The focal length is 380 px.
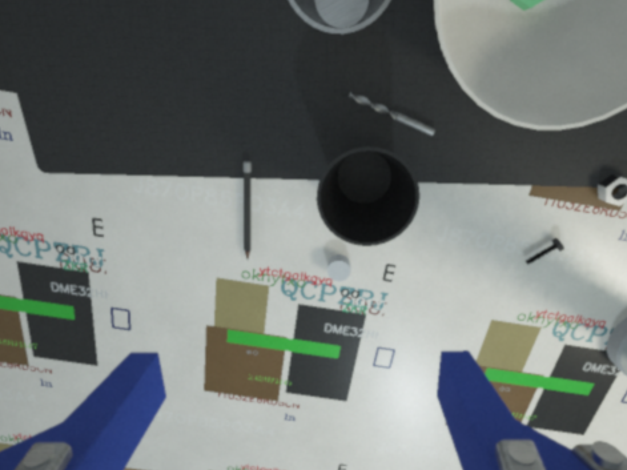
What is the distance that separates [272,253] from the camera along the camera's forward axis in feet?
1.379

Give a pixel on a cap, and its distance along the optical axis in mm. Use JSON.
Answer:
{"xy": [338, 268], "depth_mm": 402}

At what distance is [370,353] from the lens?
0.460m

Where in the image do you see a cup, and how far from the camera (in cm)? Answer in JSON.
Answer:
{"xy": [368, 196], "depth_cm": 38.2}

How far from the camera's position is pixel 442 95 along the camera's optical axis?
34.3 centimetres

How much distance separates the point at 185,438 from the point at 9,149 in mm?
413

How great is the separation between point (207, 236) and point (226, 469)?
364mm

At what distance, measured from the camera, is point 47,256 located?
44.5 centimetres

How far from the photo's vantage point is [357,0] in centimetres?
31.8

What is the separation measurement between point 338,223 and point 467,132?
0.505 ft

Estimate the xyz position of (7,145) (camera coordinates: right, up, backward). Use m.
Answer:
(-0.304, 0.089, -0.400)

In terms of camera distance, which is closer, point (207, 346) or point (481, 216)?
point (481, 216)

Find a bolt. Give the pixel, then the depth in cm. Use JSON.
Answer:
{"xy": [546, 250], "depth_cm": 38.2}

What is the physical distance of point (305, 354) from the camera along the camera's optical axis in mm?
469

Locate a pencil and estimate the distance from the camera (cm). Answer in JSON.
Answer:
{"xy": [246, 208], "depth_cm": 39.4}

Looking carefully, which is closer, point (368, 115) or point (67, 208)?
point (368, 115)

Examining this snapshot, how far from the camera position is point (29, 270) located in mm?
455

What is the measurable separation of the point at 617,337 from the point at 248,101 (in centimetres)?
47.8

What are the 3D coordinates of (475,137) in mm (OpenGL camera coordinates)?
(157, 93, -354)

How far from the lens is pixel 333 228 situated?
321 millimetres

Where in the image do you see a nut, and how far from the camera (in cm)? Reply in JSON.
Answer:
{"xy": [621, 195], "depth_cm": 35.5}

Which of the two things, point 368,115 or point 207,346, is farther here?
point 207,346
